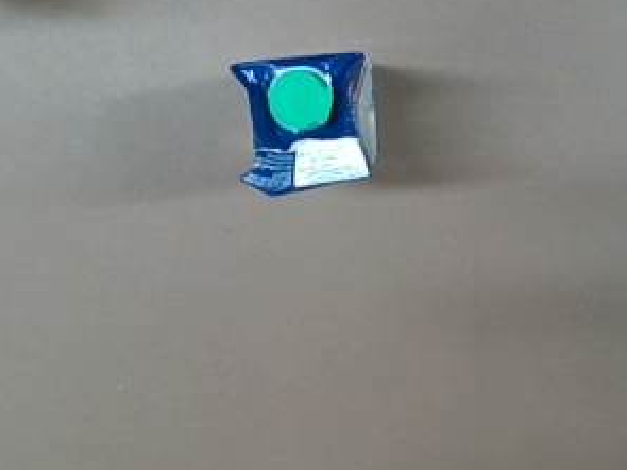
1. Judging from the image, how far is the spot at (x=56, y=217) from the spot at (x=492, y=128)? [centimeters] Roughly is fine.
34 cm
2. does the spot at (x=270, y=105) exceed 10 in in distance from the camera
yes
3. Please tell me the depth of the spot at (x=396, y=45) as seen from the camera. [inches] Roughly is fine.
24 in
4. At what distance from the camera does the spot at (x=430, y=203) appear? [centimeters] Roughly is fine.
63 cm
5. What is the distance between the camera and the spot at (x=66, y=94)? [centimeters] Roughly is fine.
64 cm
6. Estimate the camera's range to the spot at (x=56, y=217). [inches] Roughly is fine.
26 in
